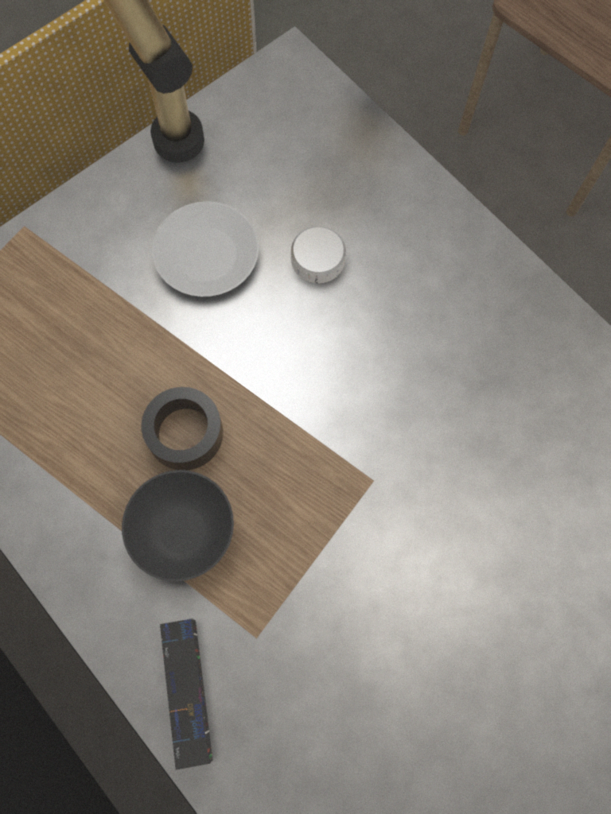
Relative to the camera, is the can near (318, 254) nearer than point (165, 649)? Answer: No.
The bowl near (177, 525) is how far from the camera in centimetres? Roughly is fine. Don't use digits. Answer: One hundred fourteen centimetres.
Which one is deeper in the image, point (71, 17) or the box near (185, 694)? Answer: Point (71, 17).
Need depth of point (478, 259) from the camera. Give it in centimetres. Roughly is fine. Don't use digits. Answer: One hundred twenty-eight centimetres.
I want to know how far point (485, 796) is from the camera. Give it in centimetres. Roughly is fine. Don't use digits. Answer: One hundred four centimetres.
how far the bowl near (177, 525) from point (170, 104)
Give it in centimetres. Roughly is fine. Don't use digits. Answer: Sixty-three centimetres.
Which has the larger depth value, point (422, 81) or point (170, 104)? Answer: Point (422, 81).
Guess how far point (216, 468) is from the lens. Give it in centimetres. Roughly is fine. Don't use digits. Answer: One hundred seventeen centimetres.
